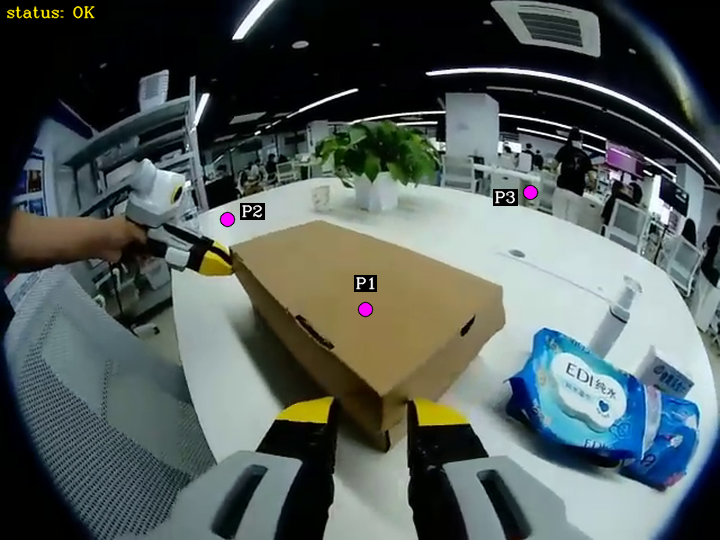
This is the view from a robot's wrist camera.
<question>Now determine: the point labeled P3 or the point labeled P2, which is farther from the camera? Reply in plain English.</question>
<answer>The point labeled P3 sits farther back.</answer>
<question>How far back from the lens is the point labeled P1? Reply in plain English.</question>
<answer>The depth is 15.0 cm.</answer>
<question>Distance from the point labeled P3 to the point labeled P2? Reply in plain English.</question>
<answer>About 338.8 cm apart.</answer>
